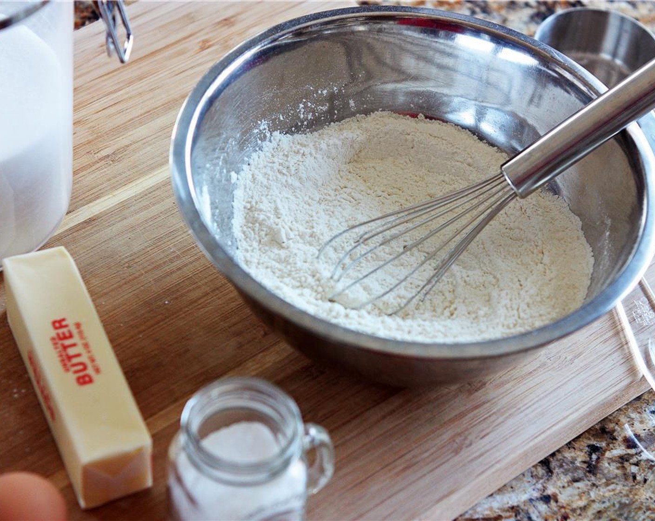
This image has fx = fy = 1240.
Which of these two is further from the camera: the glass jar handle near [322, 457], the whisk wire loop near [413, 221]?
The whisk wire loop
Before the grasp: does the glass jar handle near [322, 457] fit within a 2.6 cm grip aperture? Return a boolean.
True
Measure longest side of the white flour near [387, 181]. Measure in centimeters.
Roughly 19.8 cm
